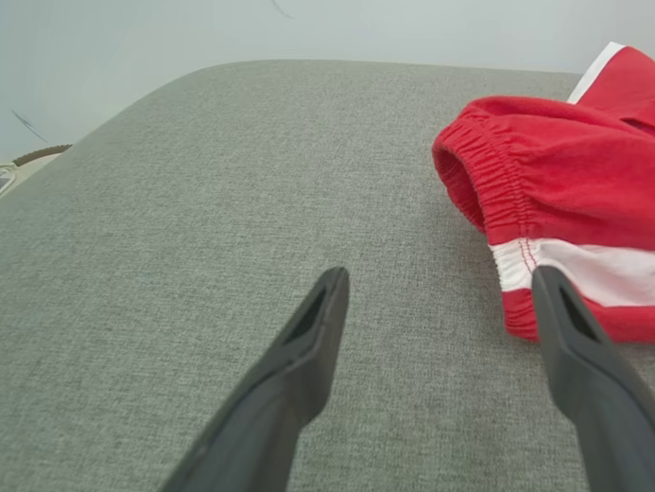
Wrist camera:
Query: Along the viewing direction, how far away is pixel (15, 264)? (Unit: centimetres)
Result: 25.1 cm.
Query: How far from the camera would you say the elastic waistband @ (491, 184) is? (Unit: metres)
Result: 0.146 m.
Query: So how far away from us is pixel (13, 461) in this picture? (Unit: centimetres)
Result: 17.2 cm.
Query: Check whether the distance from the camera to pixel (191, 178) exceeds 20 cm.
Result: Yes.
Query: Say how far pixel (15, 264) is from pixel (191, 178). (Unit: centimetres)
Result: 9.3 cm.
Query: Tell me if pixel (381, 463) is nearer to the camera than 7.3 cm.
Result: No.
